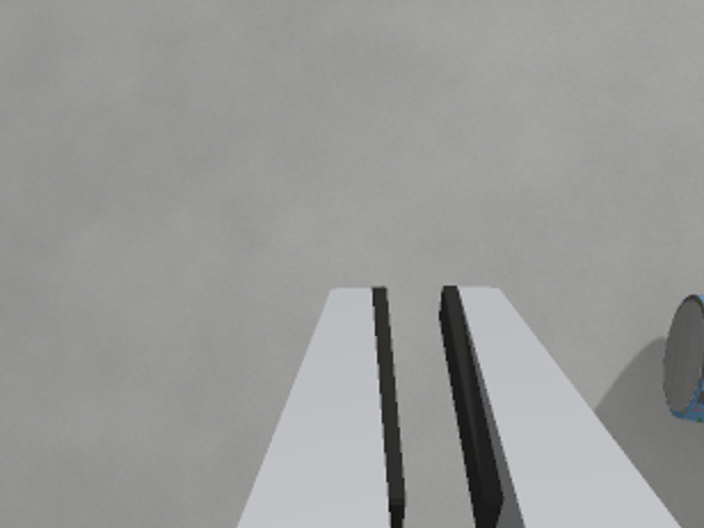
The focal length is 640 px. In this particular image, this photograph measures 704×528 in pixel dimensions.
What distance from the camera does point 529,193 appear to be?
15.7 cm

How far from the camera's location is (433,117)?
0.163m

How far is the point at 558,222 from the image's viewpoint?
15.6 centimetres

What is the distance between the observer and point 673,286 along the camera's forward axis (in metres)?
0.151

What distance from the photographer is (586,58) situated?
0.514ft

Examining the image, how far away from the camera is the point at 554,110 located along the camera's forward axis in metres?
0.157

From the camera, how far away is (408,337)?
161 millimetres

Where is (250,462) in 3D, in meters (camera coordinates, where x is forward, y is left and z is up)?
(0.166, 0.026, -0.051)

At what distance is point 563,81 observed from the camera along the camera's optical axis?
6.19 inches

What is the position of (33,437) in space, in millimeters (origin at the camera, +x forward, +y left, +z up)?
(178, 88, -48)

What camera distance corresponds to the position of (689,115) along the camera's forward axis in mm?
152

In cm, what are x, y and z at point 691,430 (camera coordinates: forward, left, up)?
(14.9, -7.6, -3.7)
